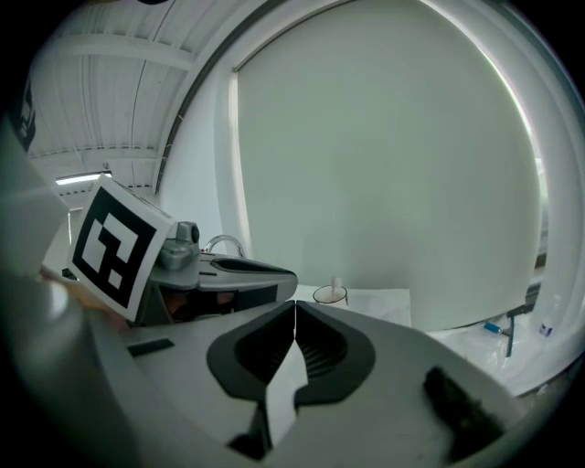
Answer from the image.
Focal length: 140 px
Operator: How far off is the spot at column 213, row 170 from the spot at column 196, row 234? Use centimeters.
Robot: It's about 77 centimeters.
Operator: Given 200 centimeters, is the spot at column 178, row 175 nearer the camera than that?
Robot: yes
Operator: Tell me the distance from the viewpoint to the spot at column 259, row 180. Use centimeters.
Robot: Maybe 72 centimeters.
